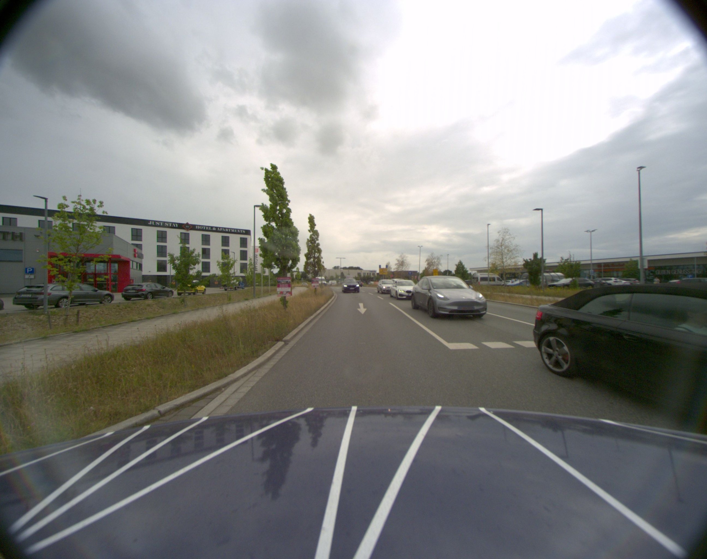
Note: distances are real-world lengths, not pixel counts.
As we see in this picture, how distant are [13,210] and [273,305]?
2525 inches

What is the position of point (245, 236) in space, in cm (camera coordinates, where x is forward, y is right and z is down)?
(6237, -2742, -1146)

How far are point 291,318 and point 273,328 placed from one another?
1032 mm

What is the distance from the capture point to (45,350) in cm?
564

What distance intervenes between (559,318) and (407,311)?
8.66 m

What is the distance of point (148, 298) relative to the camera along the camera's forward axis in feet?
67.2

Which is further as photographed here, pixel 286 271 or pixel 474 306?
pixel 286 271

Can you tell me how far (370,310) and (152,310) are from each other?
16.6 meters

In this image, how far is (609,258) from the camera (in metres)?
56.1

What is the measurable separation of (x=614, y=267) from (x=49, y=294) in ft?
295

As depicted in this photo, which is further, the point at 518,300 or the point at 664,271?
the point at 664,271

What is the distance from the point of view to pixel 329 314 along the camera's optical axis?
11.8m

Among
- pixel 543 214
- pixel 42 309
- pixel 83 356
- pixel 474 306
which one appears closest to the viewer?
pixel 83 356

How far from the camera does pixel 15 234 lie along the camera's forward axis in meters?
24.0

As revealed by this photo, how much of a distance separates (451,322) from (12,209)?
2844 inches

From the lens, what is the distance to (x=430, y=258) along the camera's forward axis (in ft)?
151

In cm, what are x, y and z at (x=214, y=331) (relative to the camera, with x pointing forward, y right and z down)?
(571, -322, 112)

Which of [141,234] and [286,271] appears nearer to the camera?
[286,271]

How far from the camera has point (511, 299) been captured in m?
17.8

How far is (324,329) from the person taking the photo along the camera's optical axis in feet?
27.6

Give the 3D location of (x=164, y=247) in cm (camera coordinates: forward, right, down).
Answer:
(5408, -4138, -765)

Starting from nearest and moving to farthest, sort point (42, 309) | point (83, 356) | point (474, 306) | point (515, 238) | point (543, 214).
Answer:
point (83, 356)
point (474, 306)
point (42, 309)
point (543, 214)
point (515, 238)

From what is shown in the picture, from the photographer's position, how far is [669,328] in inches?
107
